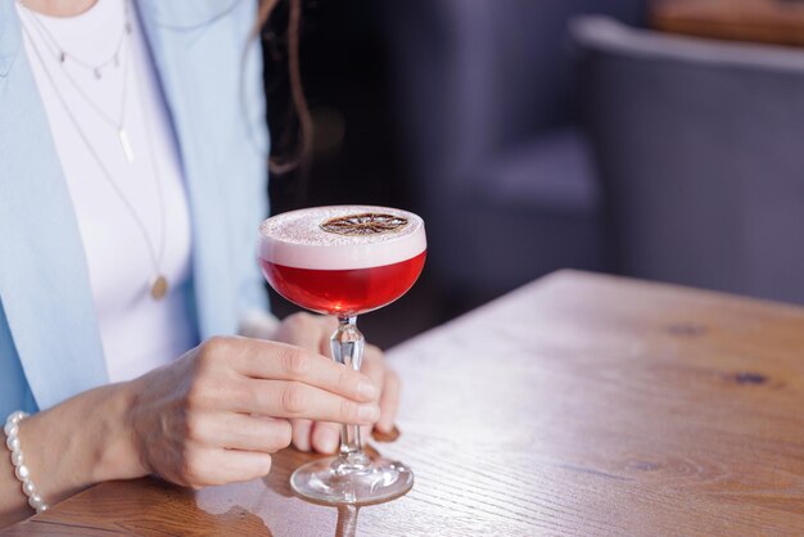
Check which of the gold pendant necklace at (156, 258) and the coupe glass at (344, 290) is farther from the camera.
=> The gold pendant necklace.
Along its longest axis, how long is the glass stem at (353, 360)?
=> 3.3 inches.
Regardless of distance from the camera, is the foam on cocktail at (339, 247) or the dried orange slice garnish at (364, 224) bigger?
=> The foam on cocktail.
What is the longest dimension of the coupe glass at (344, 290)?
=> 6.3 inches.
